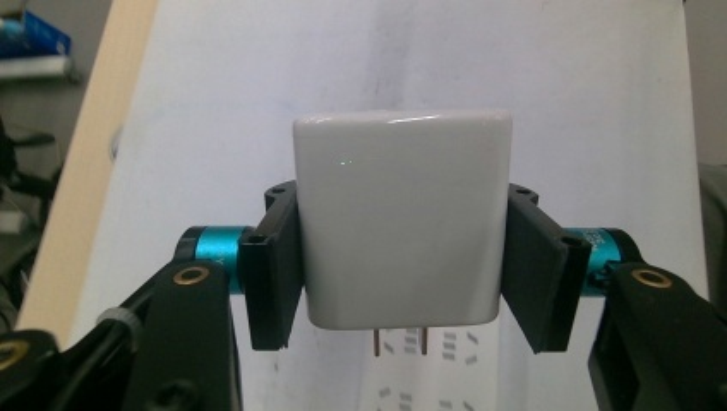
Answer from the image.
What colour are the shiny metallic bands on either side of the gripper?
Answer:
Teal blue
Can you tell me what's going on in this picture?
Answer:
A robot gripper is holding a white, rounded-square plug-in adapter with two metal prongs above a pale board.
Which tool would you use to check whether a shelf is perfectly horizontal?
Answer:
A spirit level
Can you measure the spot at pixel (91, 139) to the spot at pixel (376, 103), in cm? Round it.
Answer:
about 31 centimeters
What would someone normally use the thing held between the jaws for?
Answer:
Charging electronic devices from a wall outlet
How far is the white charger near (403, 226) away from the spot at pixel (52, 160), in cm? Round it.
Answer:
about 183 centimeters
